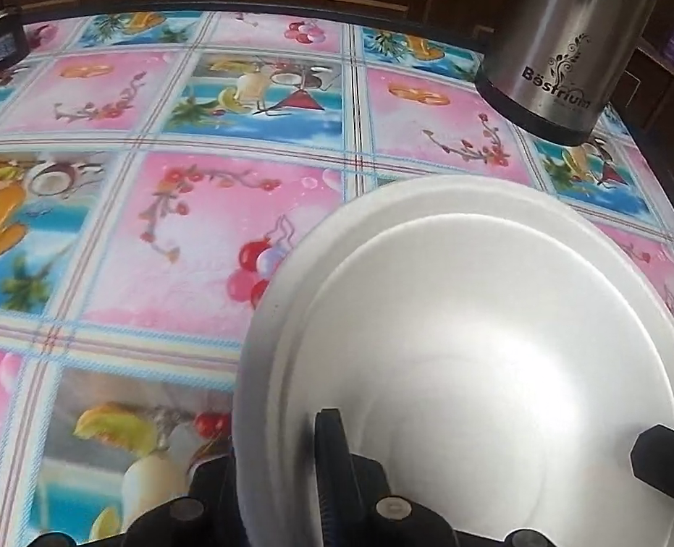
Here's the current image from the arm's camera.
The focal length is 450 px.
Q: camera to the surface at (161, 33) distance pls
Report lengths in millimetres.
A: Close to 371 mm.
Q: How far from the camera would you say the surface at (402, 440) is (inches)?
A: Maybe 5.4 in.
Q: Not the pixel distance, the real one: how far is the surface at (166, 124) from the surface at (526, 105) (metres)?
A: The distance is about 0.291 m.
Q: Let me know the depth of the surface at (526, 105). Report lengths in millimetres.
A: Estimated at 345 mm.
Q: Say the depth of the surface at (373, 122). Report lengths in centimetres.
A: Approximately 31.6 cm.
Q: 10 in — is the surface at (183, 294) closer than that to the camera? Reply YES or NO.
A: YES
